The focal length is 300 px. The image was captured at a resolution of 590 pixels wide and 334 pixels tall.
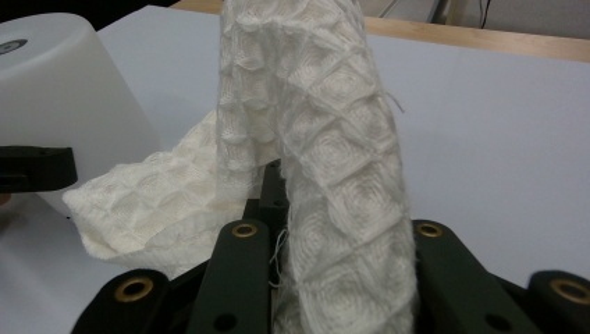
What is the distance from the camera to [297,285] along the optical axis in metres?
0.065

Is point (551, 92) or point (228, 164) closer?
point (228, 164)

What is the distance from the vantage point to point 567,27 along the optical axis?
121.8 cm

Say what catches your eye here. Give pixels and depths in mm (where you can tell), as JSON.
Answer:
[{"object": "cloth", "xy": [334, 173], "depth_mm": 65}, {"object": "container", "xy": [63, 105]}]

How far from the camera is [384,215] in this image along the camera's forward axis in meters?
0.062

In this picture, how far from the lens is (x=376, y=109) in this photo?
0.069 meters

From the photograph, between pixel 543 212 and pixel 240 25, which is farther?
pixel 543 212

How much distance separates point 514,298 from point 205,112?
28.7 cm

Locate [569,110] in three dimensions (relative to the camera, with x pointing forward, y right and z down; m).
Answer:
(0.246, 0.226, -0.046)

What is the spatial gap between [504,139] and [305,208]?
233 millimetres

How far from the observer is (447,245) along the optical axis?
0.072 metres

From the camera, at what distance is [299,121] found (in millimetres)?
74

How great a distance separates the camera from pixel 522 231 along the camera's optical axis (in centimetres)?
18.3

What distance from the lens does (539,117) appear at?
24.5 centimetres

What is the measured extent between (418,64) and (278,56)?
27.8 cm

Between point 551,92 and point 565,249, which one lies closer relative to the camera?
point 565,249

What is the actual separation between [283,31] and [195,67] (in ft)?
1.055

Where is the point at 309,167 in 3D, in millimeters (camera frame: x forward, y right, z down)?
(69, 3, 0)
